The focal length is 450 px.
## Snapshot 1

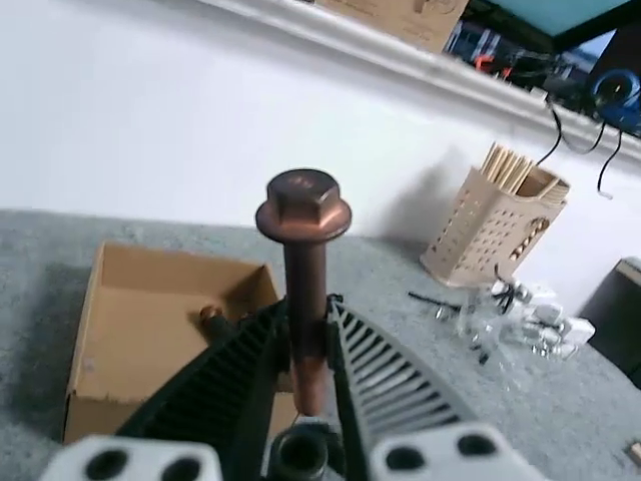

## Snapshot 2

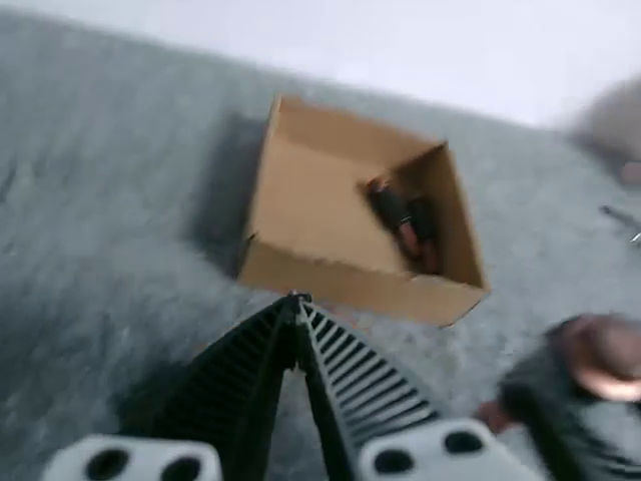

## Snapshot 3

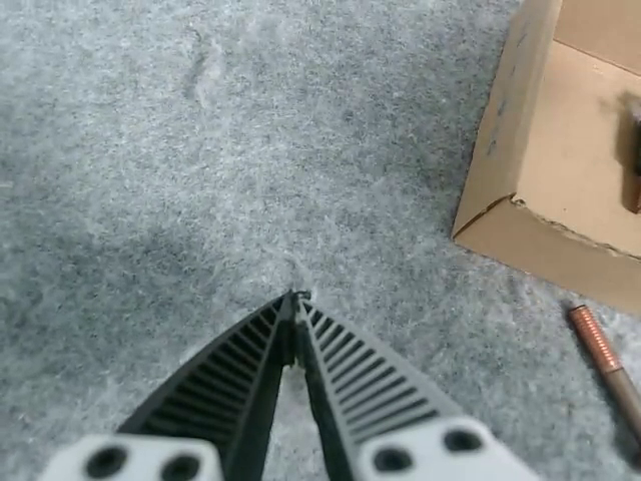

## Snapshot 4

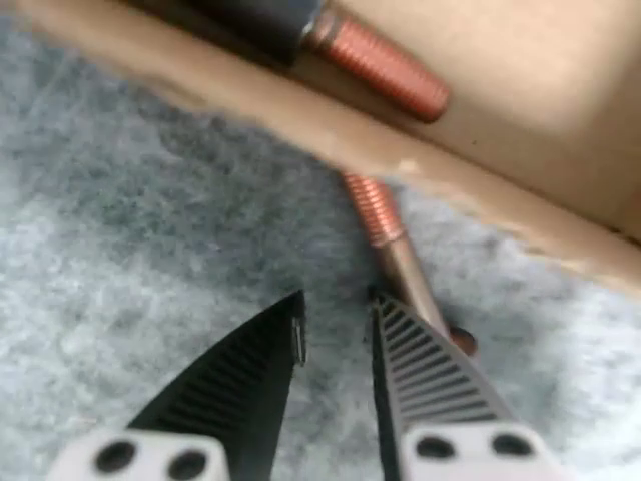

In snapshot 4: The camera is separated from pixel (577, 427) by 14.3 cm.
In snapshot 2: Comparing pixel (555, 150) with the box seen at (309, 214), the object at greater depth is pixel (555, 150).
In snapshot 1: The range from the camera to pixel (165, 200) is 50.6 cm.
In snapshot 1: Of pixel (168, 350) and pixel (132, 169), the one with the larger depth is pixel (132, 169).
